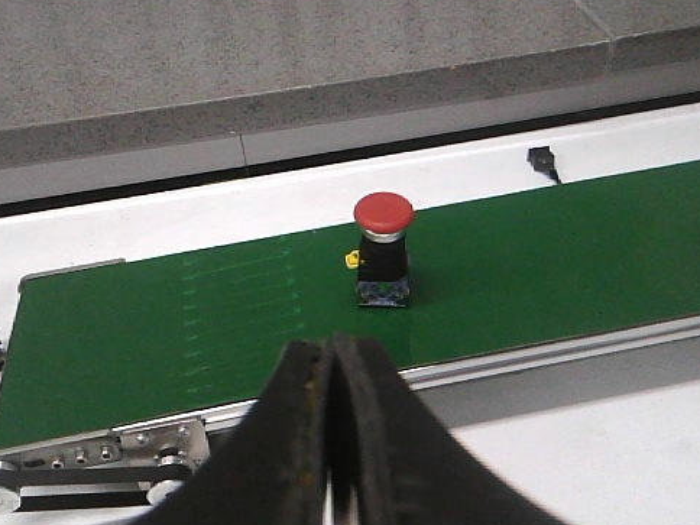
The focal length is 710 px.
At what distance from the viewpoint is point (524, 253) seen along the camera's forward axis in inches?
20.15

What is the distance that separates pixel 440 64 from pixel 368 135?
3.99 inches

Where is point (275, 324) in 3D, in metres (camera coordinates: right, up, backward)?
(-0.050, -0.042, -0.480)

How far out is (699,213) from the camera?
0.53m

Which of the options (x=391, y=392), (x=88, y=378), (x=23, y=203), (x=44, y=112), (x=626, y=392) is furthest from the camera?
(x=23, y=203)

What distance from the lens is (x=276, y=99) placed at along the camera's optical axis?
0.66 m

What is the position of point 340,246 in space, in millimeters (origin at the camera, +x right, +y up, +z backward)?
(-7, 12, -532)

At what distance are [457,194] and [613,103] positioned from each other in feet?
0.70

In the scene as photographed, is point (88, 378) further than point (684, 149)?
No

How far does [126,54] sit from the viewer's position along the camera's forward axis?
28.78 inches

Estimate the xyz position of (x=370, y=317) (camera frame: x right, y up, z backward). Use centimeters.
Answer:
(1.4, -3.7, -47.8)

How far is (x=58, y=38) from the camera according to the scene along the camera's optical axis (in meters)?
0.77

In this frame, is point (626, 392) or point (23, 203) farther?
point (23, 203)

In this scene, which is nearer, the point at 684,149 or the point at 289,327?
the point at 289,327

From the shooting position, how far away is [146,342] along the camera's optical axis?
476 mm

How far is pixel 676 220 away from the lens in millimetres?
527

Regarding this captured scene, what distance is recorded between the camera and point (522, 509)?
7.2 cm

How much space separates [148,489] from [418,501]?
0.40 m

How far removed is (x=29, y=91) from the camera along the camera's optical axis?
0.68 metres

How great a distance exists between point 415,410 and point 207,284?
0.43 metres

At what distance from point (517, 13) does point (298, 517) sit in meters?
0.75

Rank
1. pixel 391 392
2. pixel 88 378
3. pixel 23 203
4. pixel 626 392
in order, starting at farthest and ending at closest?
pixel 23 203 → pixel 626 392 → pixel 88 378 → pixel 391 392

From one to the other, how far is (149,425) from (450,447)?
0.38 meters
